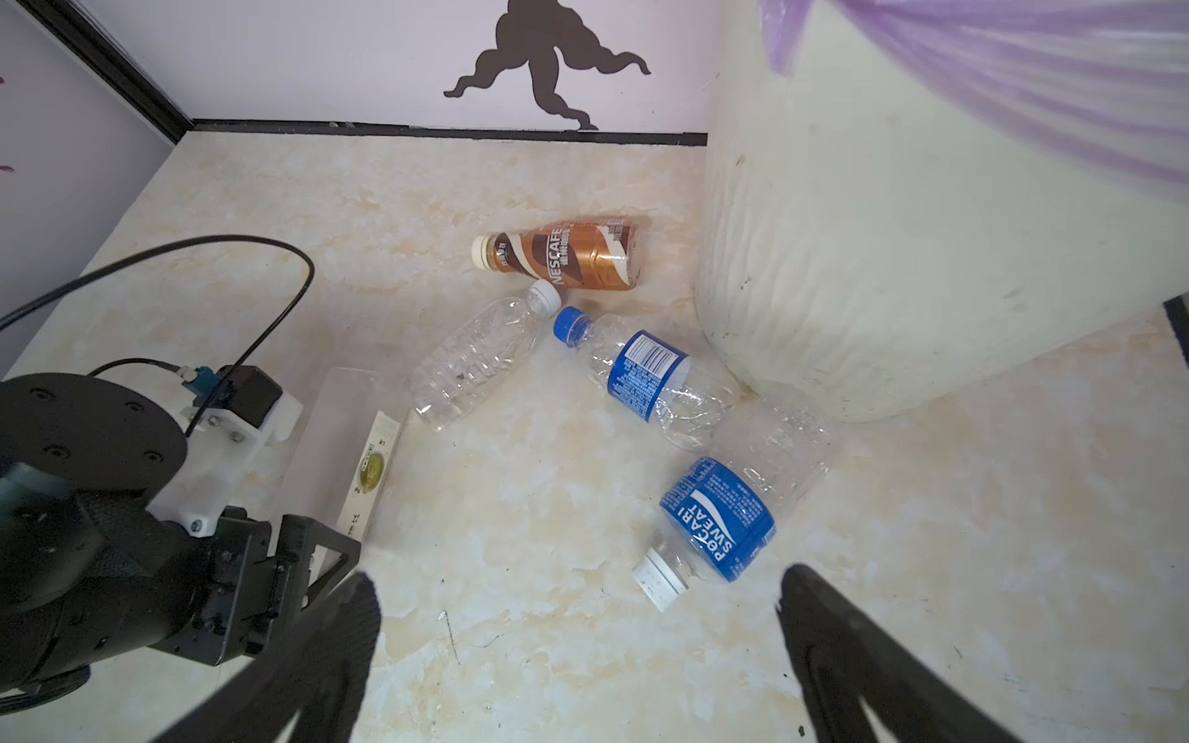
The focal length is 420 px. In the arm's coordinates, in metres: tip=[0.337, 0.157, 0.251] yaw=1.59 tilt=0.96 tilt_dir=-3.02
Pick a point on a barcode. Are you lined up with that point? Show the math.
Barcode: at (650, 354)
Going straight down, the gripper lands at: (620, 588)
Error right in the image ≈ 0.034 m
Error up in the image ≈ 0.145 m
Image right, in the arm's axes = (cos(yaw), sin(yaw)) = (cos(1.59), sin(1.59)) = (-0.019, 1.000)
Image up, in the arm's axes = (-sin(yaw), cos(yaw)) = (-1.000, -0.019)
Move = error right * image right + error up * image up = 0.034 * (-0.019, 1.000) + 0.145 * (-1.000, -0.019) = (-0.146, 0.031) m
Target = tip + move = (0.337, 0.157) + (-0.146, 0.031) = (0.191, 0.188) m
Distance to move = sqrt((-0.146)^2 + 0.031^2) = 0.149 m
Lined up (within 0.02 m)? 0.149 >= 0.02, so no
